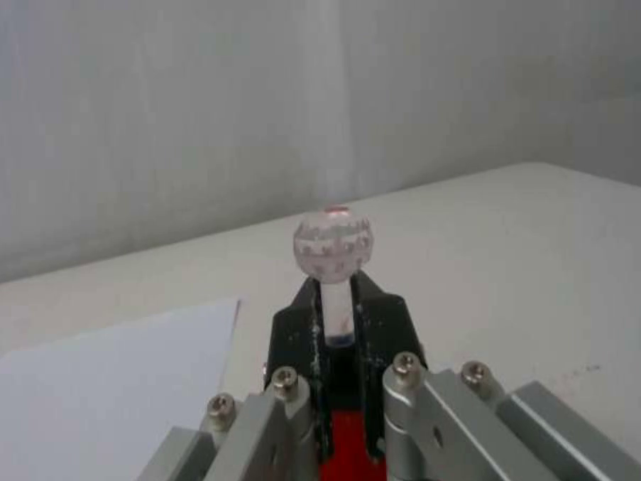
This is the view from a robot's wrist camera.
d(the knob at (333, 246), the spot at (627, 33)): 53.2 cm
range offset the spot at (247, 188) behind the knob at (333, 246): 33.2 cm
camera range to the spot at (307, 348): 9.6 cm
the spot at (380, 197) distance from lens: 44.7 cm
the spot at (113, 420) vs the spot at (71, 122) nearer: the spot at (113, 420)
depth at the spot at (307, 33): 40.5 cm
